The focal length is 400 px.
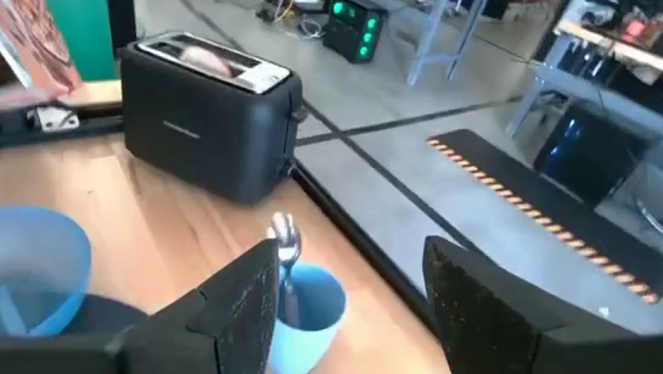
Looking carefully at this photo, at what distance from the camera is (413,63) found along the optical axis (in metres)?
3.579

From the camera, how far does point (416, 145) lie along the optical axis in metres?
2.674

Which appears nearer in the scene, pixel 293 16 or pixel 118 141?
pixel 118 141

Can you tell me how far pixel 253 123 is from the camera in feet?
1.602

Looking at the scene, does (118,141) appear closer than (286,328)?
No

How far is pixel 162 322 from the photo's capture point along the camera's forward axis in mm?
61

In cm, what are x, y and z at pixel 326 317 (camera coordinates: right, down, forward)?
(-0.5, 12.7, 38.4)

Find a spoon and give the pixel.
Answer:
[285,238]

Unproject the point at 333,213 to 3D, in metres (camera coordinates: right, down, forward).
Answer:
(0.003, 0.040, 0.596)

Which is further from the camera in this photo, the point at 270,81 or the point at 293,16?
the point at 293,16

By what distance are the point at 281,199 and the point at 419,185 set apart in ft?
5.844

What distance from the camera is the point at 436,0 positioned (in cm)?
317.3

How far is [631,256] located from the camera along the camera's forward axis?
2.211 meters

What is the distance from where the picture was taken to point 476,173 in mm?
2546

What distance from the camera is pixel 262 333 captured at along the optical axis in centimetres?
8.4

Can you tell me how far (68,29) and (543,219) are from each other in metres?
2.526

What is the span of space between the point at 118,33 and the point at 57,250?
102.12 inches

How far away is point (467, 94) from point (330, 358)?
11.731 ft
